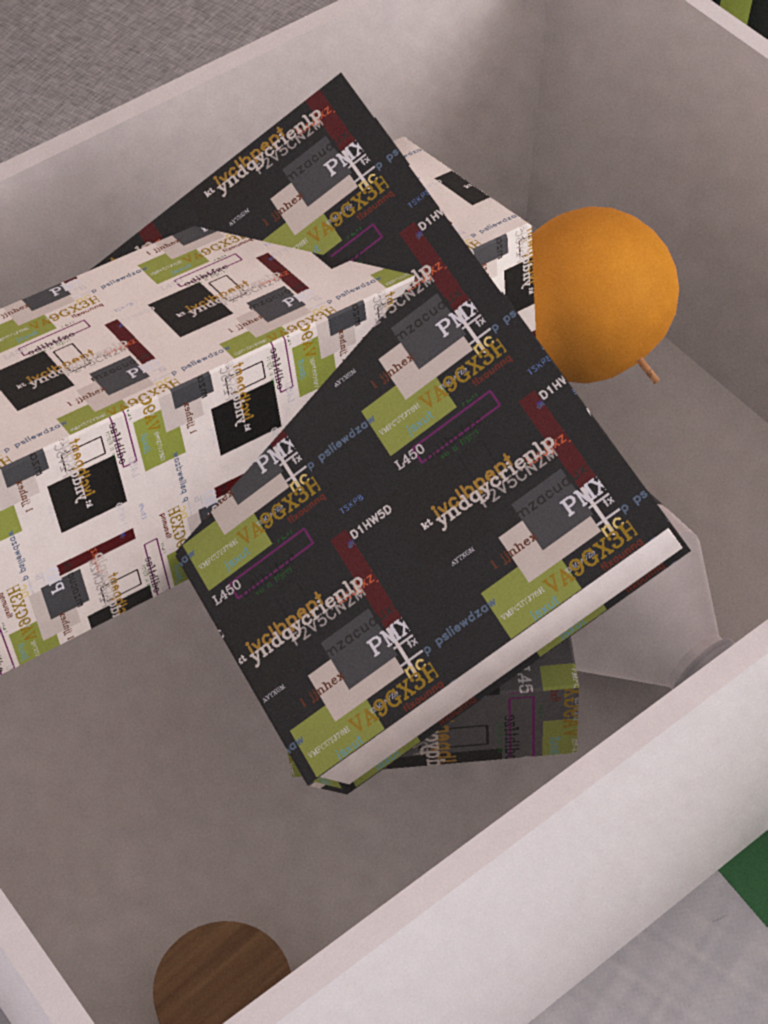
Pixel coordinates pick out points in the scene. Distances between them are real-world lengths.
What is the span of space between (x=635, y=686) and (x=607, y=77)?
9.87 inches

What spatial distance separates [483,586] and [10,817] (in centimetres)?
23.1

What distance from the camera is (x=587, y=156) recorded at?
2.405 feet

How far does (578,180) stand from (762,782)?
305 mm

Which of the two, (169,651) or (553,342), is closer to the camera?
(553,342)

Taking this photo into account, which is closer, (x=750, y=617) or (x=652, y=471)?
(x=750, y=617)

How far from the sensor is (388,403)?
1.652 feet

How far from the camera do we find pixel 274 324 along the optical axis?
0.50 metres

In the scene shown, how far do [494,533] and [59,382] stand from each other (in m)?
0.13

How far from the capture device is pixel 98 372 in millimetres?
490

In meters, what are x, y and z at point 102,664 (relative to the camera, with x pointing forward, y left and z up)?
(0.652, 0.109, -0.059)

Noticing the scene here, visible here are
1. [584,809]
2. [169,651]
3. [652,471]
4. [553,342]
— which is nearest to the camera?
[584,809]

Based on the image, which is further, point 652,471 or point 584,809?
point 652,471

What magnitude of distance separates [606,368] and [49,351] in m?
0.19

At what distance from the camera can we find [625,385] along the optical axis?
29.06 inches

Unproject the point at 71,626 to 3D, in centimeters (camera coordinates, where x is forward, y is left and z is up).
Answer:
(50.9, 9.5, -3.5)

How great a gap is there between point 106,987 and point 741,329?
14.46 inches

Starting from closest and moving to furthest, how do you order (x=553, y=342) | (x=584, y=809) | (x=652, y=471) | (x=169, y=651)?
1. (x=584, y=809)
2. (x=553, y=342)
3. (x=169, y=651)
4. (x=652, y=471)

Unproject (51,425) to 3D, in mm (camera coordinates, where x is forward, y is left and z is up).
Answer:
(474, 94, 24)

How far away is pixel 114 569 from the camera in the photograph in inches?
19.92

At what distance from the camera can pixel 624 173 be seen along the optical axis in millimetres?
718

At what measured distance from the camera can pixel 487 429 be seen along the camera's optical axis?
19.31 inches

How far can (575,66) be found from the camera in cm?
70.7
